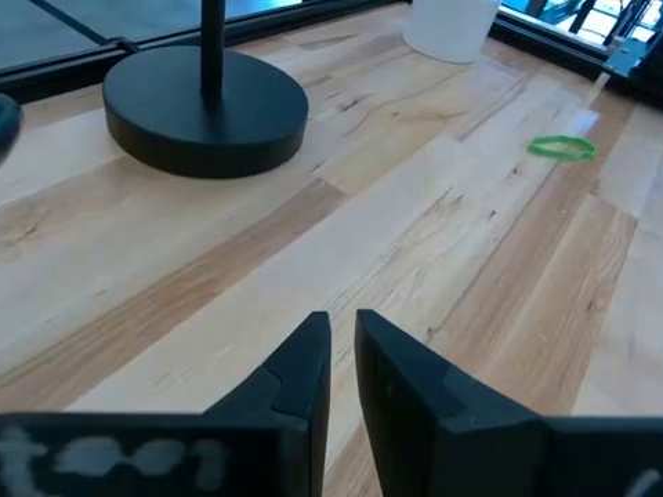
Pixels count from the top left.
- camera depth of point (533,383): 9.6 in
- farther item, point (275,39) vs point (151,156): point (275,39)
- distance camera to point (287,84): 14.5 in
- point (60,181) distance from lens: 10.7 in
